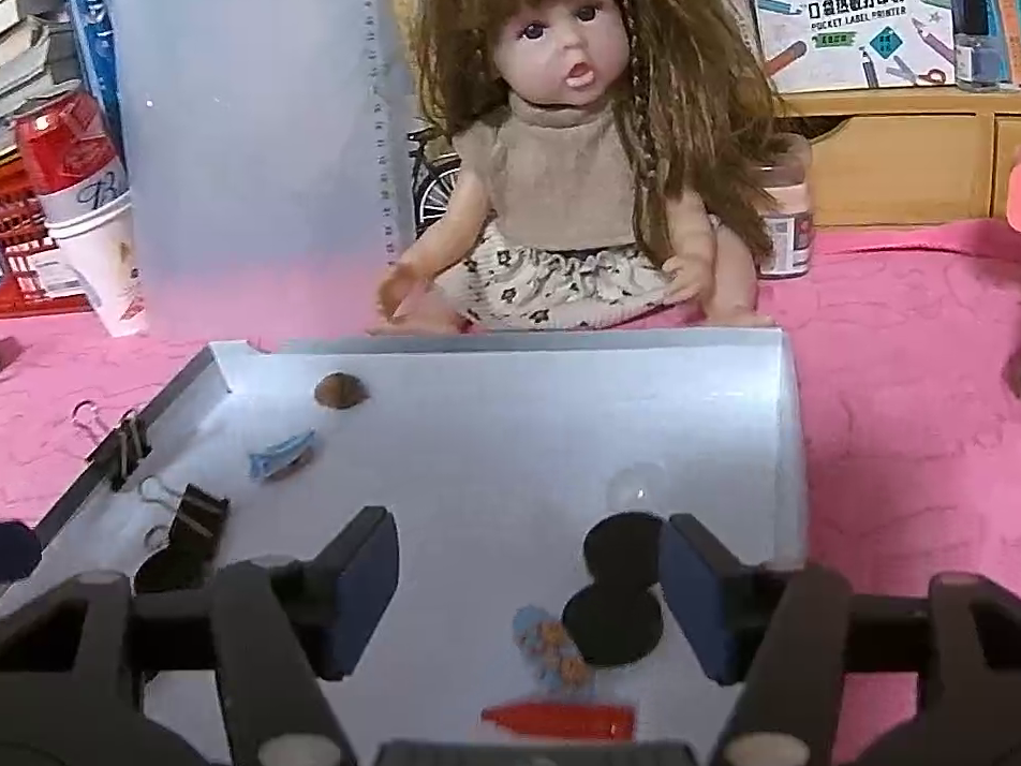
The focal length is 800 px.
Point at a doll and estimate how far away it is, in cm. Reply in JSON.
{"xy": [602, 98], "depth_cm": 38.6}
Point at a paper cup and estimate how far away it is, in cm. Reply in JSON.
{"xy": [95, 242], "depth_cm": 49.1}
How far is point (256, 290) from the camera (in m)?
0.488
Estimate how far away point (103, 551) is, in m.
0.315
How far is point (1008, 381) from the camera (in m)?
0.320
